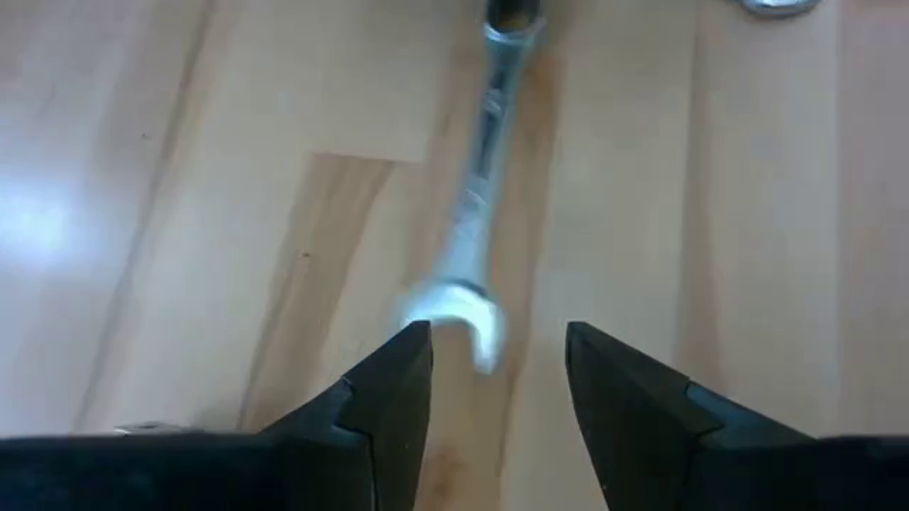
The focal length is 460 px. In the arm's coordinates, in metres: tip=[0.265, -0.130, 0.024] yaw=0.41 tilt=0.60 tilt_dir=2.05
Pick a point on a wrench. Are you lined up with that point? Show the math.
Wrench: pixel (452, 298)
Where the gripper would land if lowered straight down: (497, 349)
Error right in the image: about -0.014 m
Error up in the image: about 0.016 m
Image right, in the arm's axes = (cos(yaw), sin(yaw)) = (cos(0.41), sin(0.41)) = (0.917, 0.399)
Image up, in the arm's axes = (-sin(yaw), cos(yaw)) = (-0.399, 0.917)
Move = error right * image right + error up * image up = -0.014 * (0.917, 0.399) + 0.016 * (-0.399, 0.917) = (-0.019, 0.009) m
Target = tip + move = (0.265, -0.130) + (-0.019, 0.009) = (0.246, -0.121) m
Distance to move = sqrt((-0.019)^2 + 0.009^2) = 0.021 m
Lined up (within 0.02 m)? 0.021 >= 0.02, so no
